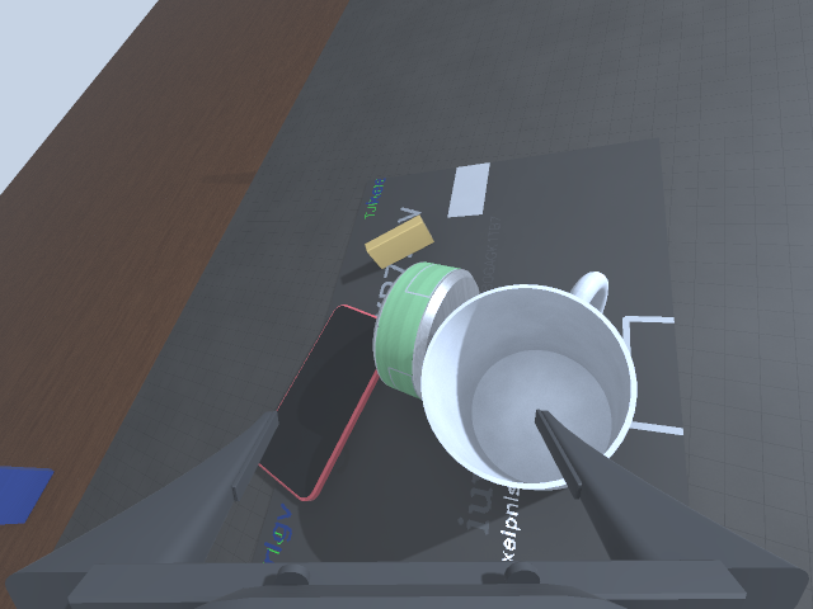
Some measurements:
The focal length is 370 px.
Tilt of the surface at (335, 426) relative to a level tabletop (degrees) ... 0
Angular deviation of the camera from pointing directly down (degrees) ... 35
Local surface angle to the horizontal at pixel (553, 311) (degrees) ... 90
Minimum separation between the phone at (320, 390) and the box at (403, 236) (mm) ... 43
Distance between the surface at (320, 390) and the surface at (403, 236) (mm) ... 141
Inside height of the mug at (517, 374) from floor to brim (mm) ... 87
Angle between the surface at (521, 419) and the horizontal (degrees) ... 0
